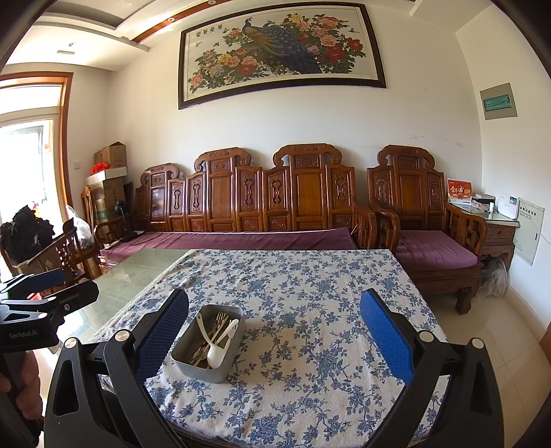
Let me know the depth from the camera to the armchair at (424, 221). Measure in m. about 1.36 metres
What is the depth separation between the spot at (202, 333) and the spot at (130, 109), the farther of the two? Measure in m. about 1.22 metres
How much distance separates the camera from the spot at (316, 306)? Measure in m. about 0.58 metres
